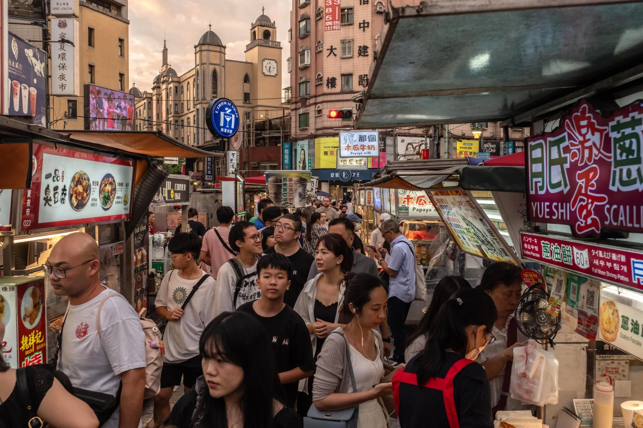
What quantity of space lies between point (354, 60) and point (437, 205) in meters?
36.4

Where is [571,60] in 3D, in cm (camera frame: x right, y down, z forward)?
(135, -83, 271)

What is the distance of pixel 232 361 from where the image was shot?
224 cm

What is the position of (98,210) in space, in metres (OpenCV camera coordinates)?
(-2.73, -0.04, 6.17)

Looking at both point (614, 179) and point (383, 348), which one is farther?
point (383, 348)

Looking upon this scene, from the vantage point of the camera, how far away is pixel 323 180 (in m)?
40.3

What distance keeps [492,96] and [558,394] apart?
8.84 feet

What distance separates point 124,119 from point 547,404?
28816 mm

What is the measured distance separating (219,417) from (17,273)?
309 cm

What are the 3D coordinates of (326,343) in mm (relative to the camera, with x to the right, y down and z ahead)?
(33, 856, 3326)

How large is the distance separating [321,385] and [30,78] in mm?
15730

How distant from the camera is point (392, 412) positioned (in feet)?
12.8

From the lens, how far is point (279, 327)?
3.72 m

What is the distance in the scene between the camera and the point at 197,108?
65.7 metres

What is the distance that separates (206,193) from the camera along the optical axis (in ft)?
89.9

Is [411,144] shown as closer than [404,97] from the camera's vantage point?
No

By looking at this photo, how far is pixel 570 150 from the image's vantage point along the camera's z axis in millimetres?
3209

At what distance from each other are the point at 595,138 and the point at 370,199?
14243 mm

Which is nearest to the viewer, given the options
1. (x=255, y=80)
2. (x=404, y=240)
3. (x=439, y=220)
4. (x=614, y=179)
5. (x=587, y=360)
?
(x=614, y=179)

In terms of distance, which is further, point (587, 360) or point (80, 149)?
point (80, 149)

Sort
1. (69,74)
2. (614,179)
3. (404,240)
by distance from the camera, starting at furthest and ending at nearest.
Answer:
(69,74)
(404,240)
(614,179)

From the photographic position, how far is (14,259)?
15.3 ft

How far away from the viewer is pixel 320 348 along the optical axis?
4262 mm
